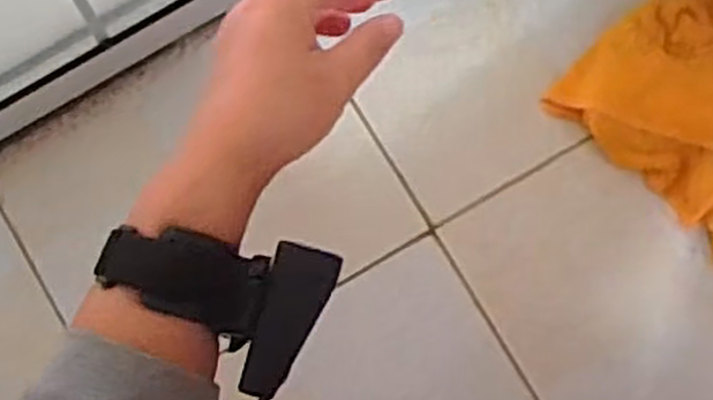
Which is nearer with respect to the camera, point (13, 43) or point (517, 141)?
point (517, 141)

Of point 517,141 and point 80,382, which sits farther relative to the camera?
point 517,141

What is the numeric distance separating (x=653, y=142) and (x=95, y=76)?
0.433 meters

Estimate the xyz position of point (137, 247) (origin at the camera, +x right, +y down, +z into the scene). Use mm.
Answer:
(-89, 19, 360)

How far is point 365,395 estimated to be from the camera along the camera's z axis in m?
0.696

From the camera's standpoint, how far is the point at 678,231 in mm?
739

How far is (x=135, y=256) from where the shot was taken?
36.0 centimetres

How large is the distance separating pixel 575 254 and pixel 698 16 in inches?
7.51

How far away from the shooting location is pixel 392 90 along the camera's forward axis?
0.734 metres

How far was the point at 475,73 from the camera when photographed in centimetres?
74.9

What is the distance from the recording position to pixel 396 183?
2.387ft

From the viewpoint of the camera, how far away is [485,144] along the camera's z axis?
2.447 ft

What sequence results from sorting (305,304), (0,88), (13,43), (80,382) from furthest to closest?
(13,43)
(0,88)
(305,304)
(80,382)

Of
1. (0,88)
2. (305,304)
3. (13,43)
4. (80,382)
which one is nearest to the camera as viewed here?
(80,382)

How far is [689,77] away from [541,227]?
0.146 metres

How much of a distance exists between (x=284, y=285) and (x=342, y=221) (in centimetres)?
31.5

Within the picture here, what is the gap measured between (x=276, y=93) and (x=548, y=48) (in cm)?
42.1

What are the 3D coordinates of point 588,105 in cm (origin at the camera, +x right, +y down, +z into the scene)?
(17.0, -6.9, 72.9)

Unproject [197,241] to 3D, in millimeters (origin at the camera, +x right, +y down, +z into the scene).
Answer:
(-66, 17, 370)

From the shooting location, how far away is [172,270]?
36.5cm

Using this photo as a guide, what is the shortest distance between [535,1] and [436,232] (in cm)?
20.0

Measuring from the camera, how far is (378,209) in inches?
28.33
